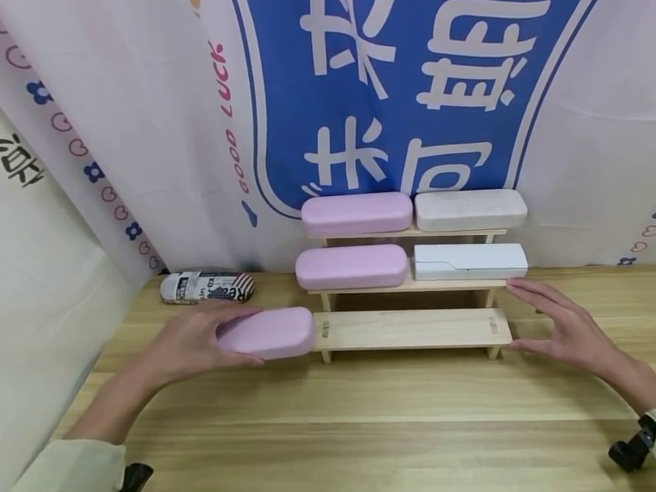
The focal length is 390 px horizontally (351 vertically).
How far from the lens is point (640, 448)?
40.5 cm

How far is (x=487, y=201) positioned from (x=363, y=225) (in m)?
0.188

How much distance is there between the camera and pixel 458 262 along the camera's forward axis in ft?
1.771

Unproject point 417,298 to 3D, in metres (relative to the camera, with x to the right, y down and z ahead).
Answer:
(0.161, 0.104, 0.691)

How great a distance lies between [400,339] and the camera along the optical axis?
1.853ft

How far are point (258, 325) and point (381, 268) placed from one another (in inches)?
7.18

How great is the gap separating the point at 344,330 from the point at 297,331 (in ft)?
0.332

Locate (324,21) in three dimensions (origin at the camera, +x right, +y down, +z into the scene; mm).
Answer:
(-4, -270, 414)

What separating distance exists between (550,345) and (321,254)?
1.113ft

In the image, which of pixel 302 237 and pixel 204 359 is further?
pixel 302 237

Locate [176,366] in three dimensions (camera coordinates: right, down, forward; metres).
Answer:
(-0.165, 0.147, 0.466)

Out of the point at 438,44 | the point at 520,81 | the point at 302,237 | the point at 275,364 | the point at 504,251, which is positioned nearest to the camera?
the point at 438,44

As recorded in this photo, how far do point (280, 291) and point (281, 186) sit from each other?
9.96 inches

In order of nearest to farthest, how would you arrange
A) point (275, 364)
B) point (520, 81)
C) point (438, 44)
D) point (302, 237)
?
point (438, 44), point (520, 81), point (275, 364), point (302, 237)

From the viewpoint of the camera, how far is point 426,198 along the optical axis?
1.873ft

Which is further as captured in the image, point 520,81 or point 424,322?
point 424,322

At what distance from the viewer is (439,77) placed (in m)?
0.405

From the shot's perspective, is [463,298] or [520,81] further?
[463,298]

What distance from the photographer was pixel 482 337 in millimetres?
551

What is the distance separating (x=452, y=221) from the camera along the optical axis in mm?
544

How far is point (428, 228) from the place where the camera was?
0.556 m

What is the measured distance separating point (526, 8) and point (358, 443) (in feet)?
1.929

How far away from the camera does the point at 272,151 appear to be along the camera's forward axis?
53.4 centimetres
